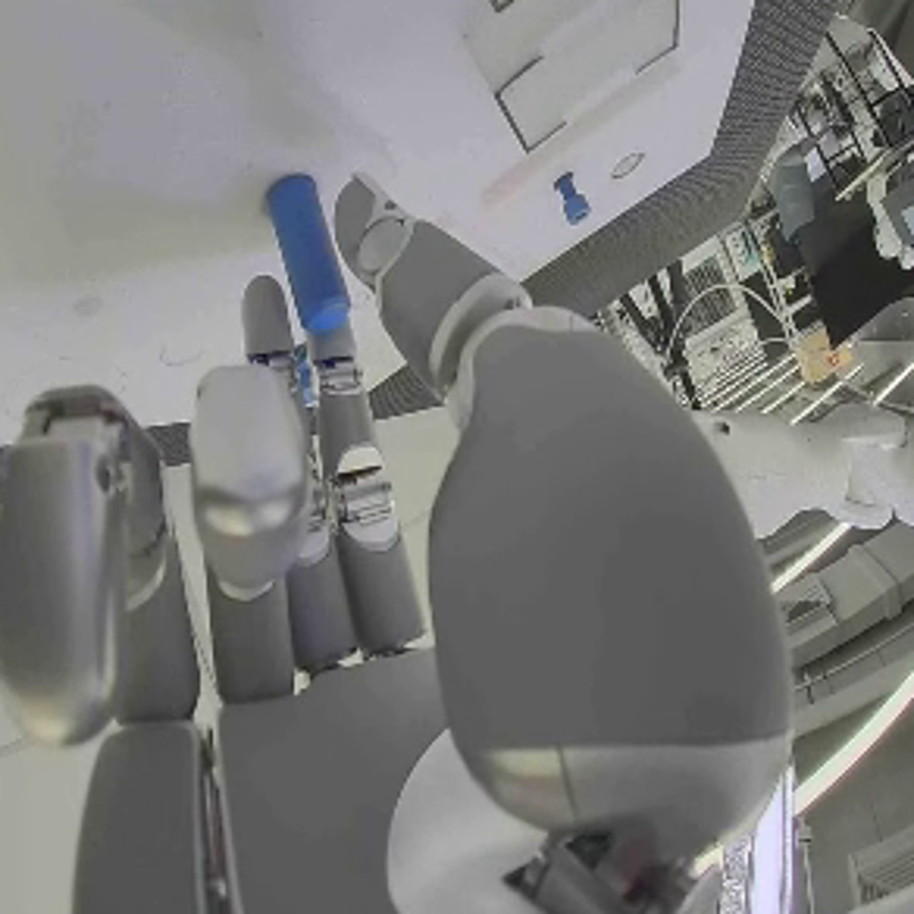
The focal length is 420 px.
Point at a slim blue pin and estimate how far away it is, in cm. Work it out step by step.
Pixel: (311, 258)
Endpoints: (284, 176), (331, 335)
Size in the image = √((331 - 284)² + (335 - 176)²) = 166 px
Real size ≈ 4.6 cm
Depth = focal length · real size / size in the image = 420 · 4.6 / 166 = 11.6 cm
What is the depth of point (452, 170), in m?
0.17
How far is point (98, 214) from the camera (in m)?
0.10
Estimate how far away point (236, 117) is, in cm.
10.1
